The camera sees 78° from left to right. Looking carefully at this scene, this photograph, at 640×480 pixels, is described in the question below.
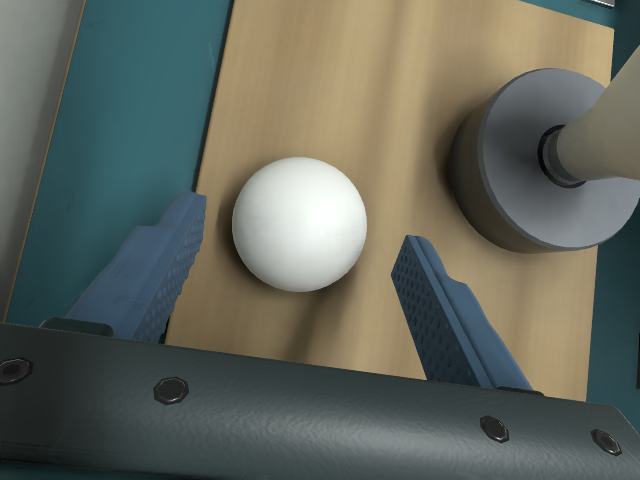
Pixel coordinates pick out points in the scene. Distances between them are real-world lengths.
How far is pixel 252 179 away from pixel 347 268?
0.055 meters

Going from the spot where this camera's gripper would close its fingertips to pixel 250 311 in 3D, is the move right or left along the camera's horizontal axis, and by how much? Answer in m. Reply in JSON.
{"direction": "left", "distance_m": 0.027}

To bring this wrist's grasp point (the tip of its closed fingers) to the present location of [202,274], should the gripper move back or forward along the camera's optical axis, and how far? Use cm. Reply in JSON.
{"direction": "forward", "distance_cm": 3.1}

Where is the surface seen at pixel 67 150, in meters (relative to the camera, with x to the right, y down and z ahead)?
(-0.121, -0.043, 0.190)

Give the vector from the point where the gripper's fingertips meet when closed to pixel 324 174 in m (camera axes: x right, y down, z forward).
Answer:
(0.008, -0.025, 0.006)

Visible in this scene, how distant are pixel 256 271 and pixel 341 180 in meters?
0.052

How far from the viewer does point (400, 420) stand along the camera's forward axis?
60mm

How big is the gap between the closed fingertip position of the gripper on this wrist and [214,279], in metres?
0.057

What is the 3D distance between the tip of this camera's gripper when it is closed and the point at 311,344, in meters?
0.063

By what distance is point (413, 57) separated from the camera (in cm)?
21.2

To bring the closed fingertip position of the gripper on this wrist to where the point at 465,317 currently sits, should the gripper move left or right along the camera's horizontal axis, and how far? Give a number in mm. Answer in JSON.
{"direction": "right", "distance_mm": 47}

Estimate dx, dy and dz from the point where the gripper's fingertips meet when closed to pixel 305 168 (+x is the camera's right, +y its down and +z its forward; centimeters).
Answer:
(0.0, -2.8, 0.6)

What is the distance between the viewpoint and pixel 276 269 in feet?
0.513

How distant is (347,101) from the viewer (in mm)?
203

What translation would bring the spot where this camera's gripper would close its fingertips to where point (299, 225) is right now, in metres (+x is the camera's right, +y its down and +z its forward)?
(-0.002, -0.005, -0.003)

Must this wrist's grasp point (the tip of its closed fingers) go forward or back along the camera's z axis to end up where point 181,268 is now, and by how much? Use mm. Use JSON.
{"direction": "back", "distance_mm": 37}

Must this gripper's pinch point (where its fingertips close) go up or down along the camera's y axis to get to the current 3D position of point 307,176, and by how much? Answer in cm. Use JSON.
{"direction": "up", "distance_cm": 2.4}

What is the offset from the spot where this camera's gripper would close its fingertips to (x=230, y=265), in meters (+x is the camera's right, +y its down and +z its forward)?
(-0.036, 0.013, 0.033)

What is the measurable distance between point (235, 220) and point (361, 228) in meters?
0.052

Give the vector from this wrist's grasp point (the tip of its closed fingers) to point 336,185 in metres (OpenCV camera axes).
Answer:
(0.013, -0.021, 0.006)
